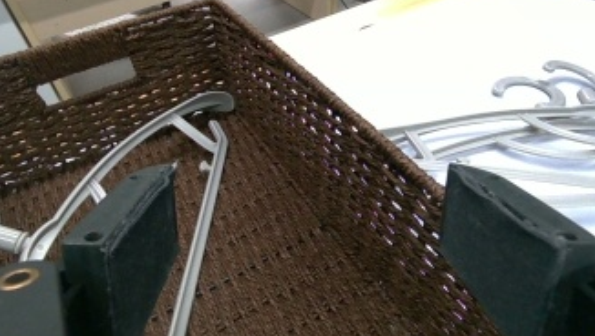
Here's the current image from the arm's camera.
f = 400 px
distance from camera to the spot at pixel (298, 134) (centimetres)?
about 28.5 centimetres
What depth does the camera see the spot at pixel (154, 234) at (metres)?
about 0.085 metres
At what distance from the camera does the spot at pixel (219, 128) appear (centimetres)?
about 37.0 centimetres
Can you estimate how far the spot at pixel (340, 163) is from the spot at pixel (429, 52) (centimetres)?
about 30.1 centimetres
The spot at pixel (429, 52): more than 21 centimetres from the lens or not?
yes
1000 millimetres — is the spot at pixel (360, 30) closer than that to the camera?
yes
